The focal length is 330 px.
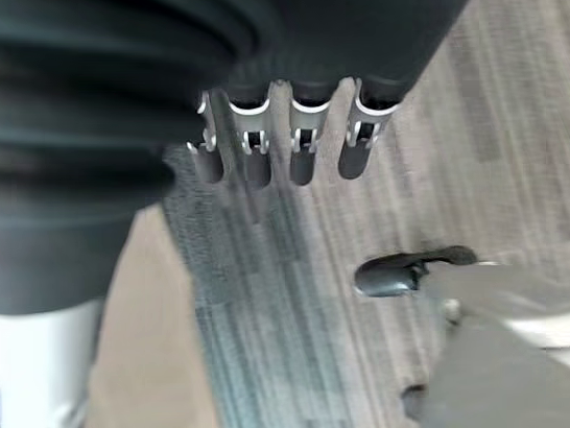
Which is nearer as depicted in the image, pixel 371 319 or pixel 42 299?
pixel 42 299

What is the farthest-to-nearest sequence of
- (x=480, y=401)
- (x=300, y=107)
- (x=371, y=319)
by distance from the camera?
(x=371, y=319) → (x=480, y=401) → (x=300, y=107)

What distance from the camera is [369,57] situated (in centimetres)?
8.8

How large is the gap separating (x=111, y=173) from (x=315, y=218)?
61.1 cm

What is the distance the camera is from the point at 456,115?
0.569 meters

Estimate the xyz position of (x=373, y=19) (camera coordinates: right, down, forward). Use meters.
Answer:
(0.020, -0.044, 0.079)

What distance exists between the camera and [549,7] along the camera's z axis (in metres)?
0.522

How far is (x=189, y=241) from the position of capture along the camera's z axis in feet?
2.582

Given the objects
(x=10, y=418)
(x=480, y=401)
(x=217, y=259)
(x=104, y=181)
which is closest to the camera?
(x=104, y=181)

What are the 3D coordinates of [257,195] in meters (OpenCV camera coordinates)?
(-0.060, -0.039, 0.704)

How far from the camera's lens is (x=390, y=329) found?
63.8 centimetres

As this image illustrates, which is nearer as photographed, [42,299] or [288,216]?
[42,299]

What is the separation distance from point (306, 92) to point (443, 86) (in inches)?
21.21

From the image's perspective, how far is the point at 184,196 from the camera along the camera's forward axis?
2.546 ft

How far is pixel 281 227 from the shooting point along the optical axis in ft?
2.270

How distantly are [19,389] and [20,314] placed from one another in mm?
28

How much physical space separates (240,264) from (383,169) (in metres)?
0.363

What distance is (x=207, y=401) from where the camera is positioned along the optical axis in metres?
0.398

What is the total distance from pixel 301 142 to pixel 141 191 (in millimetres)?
108

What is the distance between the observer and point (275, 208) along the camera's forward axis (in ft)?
2.269

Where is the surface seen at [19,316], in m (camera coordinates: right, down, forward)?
(-0.056, 0.022, 0.065)

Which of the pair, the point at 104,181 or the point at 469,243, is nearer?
the point at 104,181

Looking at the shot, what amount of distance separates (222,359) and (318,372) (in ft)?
0.805
